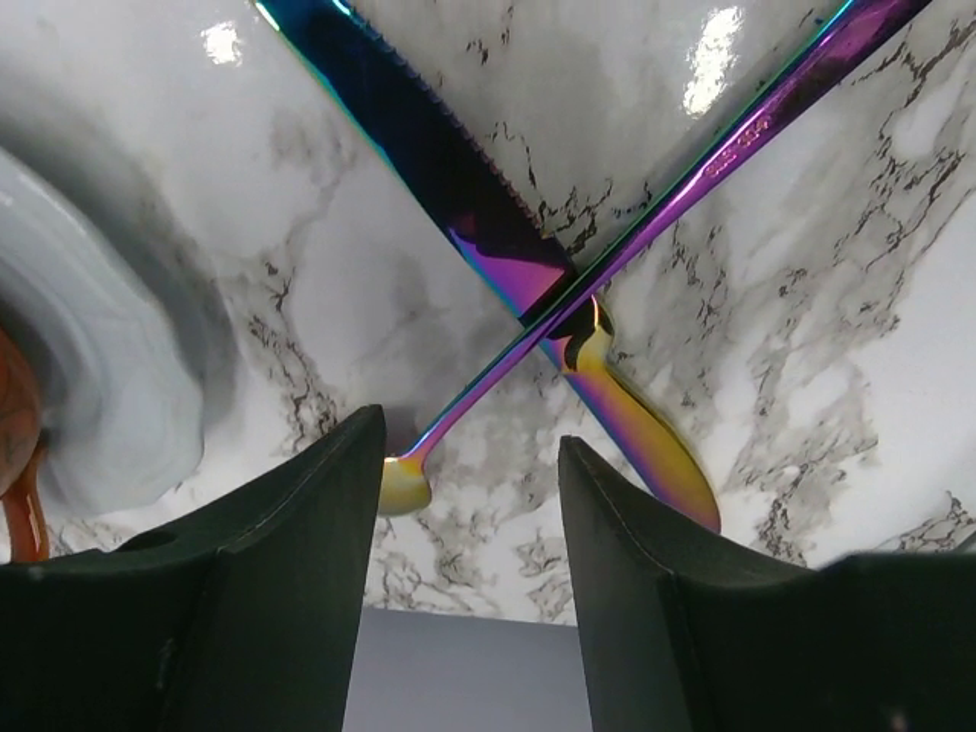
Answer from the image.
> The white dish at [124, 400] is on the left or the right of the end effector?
left
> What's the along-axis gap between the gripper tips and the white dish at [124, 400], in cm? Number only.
1.5
